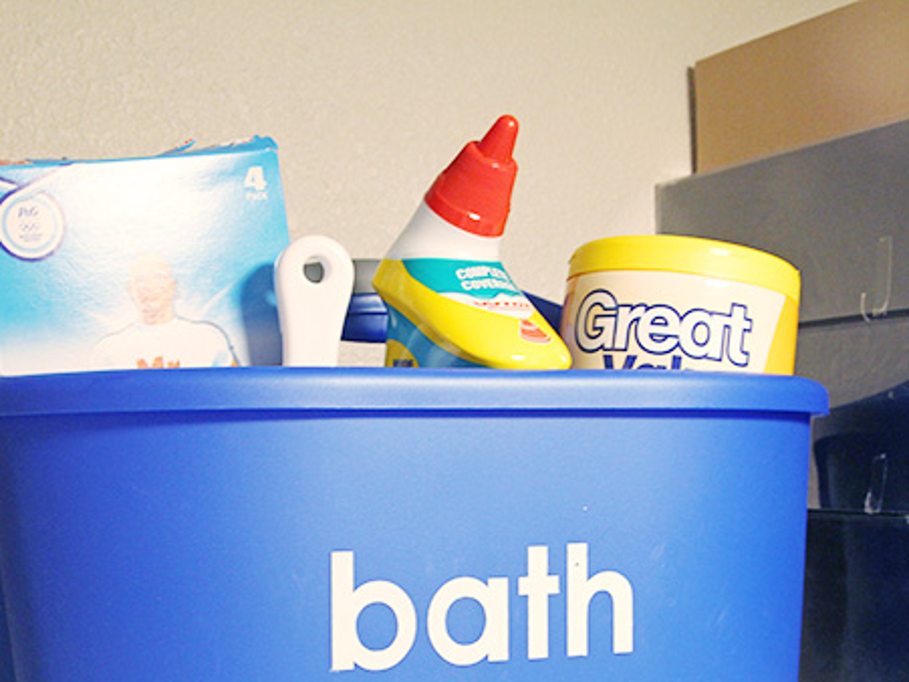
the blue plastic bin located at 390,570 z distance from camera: 70.6 cm.
